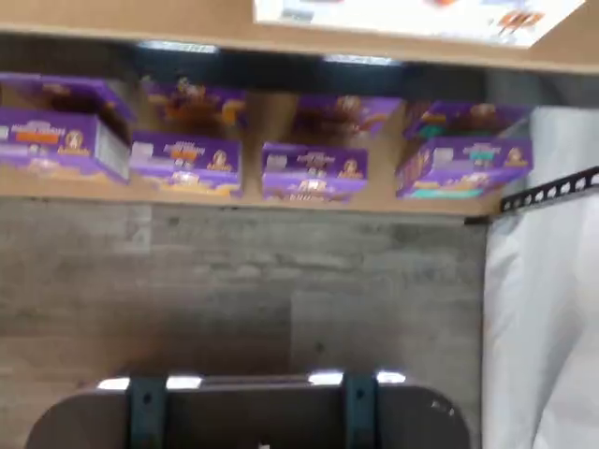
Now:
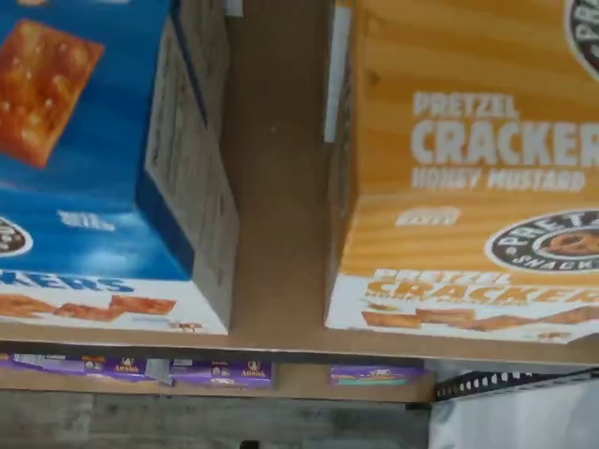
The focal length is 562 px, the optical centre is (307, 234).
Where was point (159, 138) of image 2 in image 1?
out of view
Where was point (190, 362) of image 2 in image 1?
[285, 161]
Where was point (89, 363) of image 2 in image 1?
[179, 160]
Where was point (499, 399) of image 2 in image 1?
[563, 212]
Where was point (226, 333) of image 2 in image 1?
[529, 45]
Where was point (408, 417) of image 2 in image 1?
[465, 232]
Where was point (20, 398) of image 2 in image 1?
[73, 209]
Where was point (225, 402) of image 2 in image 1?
[286, 216]
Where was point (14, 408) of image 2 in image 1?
[68, 220]
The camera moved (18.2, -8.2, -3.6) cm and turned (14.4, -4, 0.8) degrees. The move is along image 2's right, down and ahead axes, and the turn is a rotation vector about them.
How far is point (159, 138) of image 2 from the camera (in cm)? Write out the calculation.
Match in image 1: out of view, so can't triangulate
Depth ≈ 15.4 cm
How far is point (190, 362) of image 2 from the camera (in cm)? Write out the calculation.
Match in image 1: (285, 161)
Lens distortion: small
With the camera's turn undone = (285, 161) rotated by (-14.4, 4, -0.8) degrees = (324, 303)
Shift in x = 324 - 190 = 134 px
Pixels from centre = 324 - 307 = 17 px
Depth = (focal length * move right - pixels from centre * move ahead) / shift = (562 * 18.2 - 17 * (-3.6)) / 134 = (10228.4 - (-61.2)) / 134 = 10289.6 / 134 = 76.8 cm
